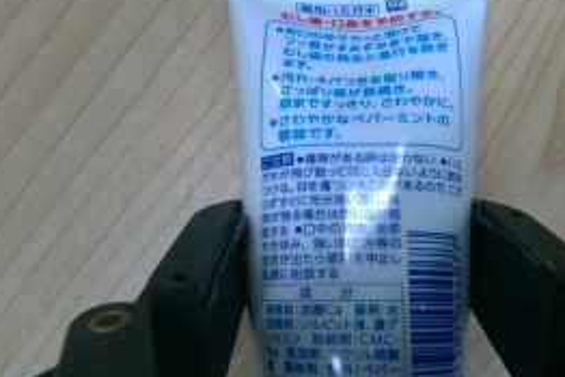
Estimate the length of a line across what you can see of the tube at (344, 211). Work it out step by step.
Physical size: about 4.0 cm
Opposite edges: (244, 211), (471, 211)
Size in pixels = 471 - 244 = 227 px
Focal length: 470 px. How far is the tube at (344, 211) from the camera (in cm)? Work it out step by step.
Depth = focal length * physical size / size in pixels = 470 * 4.0 / 227 = 8.3 cm
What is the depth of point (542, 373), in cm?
7.0
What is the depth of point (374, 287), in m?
0.083
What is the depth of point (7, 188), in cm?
11.9
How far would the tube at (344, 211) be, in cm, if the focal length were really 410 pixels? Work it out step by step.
Depth = focal length * physical size / size in pixels = 410 * 4.0 / 227 = 7.2 cm
